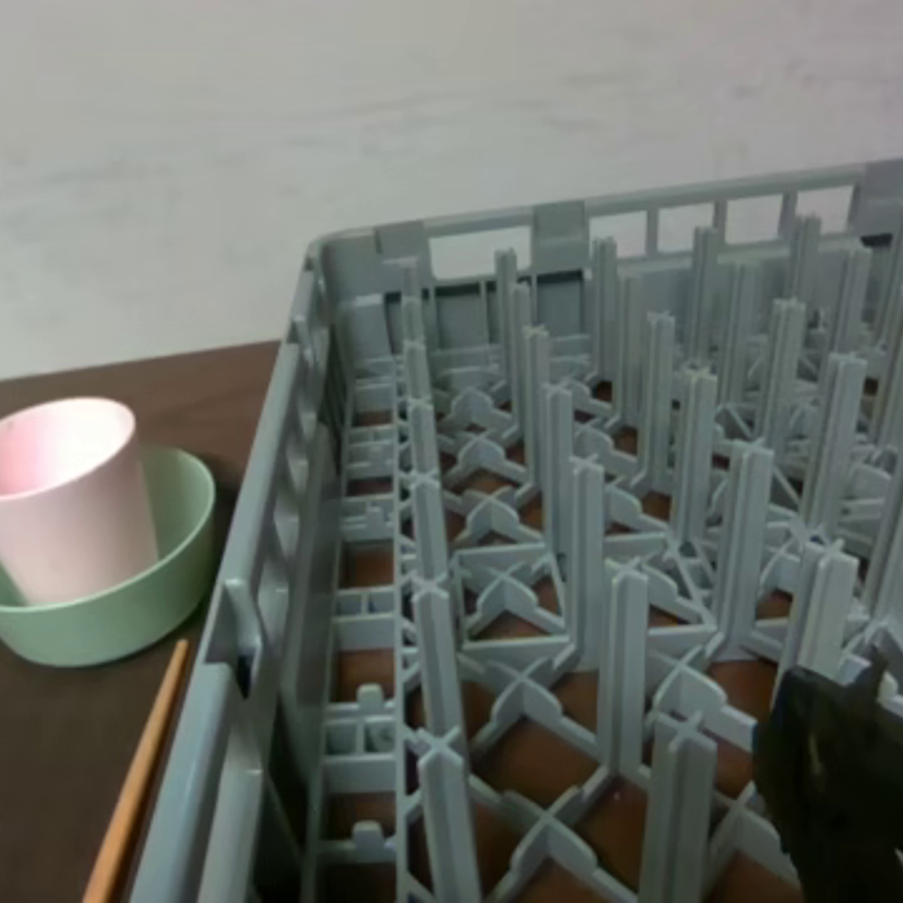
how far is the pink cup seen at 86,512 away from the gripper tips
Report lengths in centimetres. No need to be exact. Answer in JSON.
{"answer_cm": 24}
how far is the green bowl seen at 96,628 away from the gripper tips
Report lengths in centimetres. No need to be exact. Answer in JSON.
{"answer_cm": 25}
